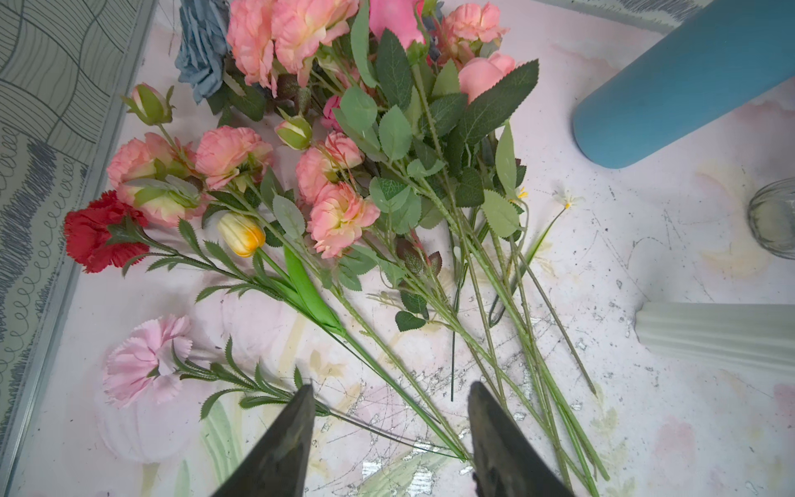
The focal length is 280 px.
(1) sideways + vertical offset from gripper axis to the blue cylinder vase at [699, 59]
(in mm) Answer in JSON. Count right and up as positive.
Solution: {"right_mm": 261, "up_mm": 111}
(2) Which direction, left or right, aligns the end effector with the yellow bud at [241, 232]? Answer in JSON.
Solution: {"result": "left"}
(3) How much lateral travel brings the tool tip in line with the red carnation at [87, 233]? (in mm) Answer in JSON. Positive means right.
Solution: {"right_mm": -248}
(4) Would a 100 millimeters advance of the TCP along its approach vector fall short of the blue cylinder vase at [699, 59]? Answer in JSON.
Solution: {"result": true}
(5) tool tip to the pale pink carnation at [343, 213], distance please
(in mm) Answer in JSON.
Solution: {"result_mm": 175}
